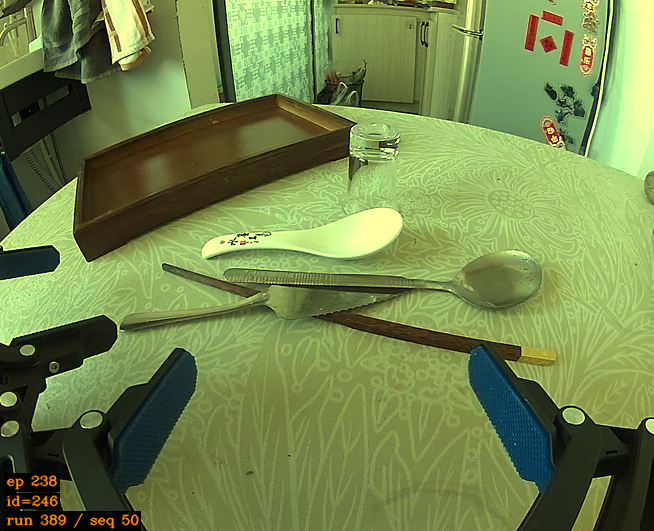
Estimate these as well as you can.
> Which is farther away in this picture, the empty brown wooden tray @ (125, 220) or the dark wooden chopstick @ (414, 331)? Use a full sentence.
Of the pair the empty brown wooden tray @ (125, 220) and the dark wooden chopstick @ (414, 331), the one farther out is the empty brown wooden tray.
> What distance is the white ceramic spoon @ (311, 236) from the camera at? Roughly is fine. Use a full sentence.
The camera depth at the white ceramic spoon @ (311, 236) is 0.22 m.
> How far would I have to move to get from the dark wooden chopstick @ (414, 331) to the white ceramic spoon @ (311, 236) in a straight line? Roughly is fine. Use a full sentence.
The distance from the dark wooden chopstick @ (414, 331) to the white ceramic spoon @ (311, 236) is 0.09 m.
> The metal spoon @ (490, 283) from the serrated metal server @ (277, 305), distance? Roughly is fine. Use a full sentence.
Measured point to point, the metal spoon @ (490, 283) and the serrated metal server @ (277, 305) are 0.12 m apart.
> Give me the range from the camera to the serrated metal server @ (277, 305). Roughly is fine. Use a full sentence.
Along the camera's viewing axis, the serrated metal server @ (277, 305) is 0.18 m out.
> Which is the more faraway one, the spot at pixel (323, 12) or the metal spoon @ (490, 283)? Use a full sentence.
In this photo, of the spot at pixel (323, 12) and the metal spoon @ (490, 283), the more distant one is the spot at pixel (323, 12).
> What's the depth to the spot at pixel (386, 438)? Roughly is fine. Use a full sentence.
The distance between the lens and the spot at pixel (386, 438) is 0.13 m.
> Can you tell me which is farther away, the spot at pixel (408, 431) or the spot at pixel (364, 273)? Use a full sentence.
Of the spot at pixel (408, 431) and the spot at pixel (364, 273), the one with the larger depth is the spot at pixel (364, 273).
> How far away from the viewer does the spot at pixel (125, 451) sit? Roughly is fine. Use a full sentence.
From where the picture was taken, the spot at pixel (125, 451) is about 0.06 m away.
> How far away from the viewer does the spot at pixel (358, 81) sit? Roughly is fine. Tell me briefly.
The depth of the spot at pixel (358, 81) is 1.73 m.
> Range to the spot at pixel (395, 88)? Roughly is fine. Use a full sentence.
The photo places the spot at pixel (395, 88) at a depth of 1.96 m.
